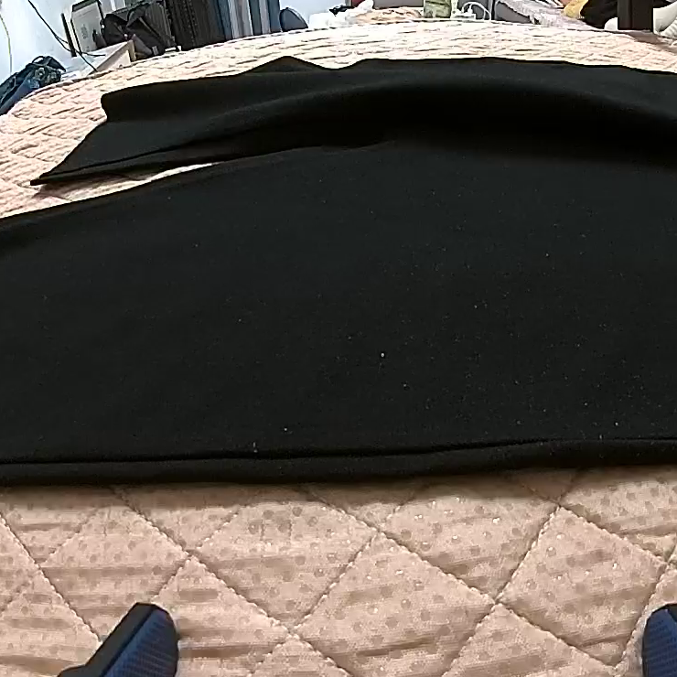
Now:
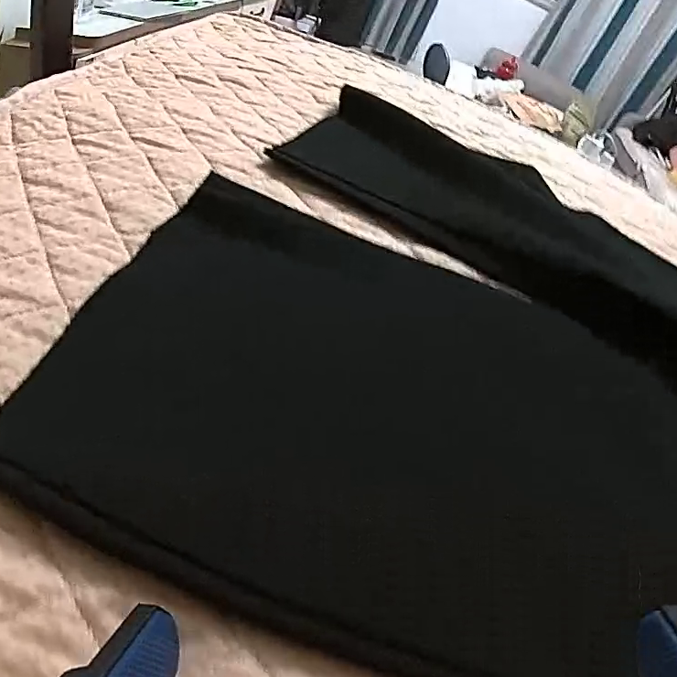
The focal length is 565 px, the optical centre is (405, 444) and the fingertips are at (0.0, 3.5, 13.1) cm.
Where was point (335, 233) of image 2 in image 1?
[79, 206]
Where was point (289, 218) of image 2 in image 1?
[38, 217]
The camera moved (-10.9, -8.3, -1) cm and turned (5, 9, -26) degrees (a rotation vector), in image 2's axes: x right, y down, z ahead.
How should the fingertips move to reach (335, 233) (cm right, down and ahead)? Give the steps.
Same point in image 1: (79, 206)
Lens distortion: too large to triangulate
Estimated depth ≈ 22.5 cm
Right of the camera ≈ -3.0 cm
Down from the camera ≈ -8.9 cm
Offset = (right, down, depth) − fingertips = (-3.0, -8.9, 22.5) − (0.0, 3.5, 13.1) = (-3.0, -12.4, 9.4) cm
Between the fingers? no
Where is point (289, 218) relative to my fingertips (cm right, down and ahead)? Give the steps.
Same point in image 1: (38, 217)
Lens distortion: too large to triangulate
Estimated depth ≈ 22.0 cm
Right of the camera ≈ -4.9 cm
Down from the camera ≈ -9.5 cm
Offset = (right, down, depth) − fingertips = (-4.9, -9.5, 22.0) − (0.0, 3.5, 13.1) = (-4.9, -13.0, 8.9) cm
Between the fingers? no
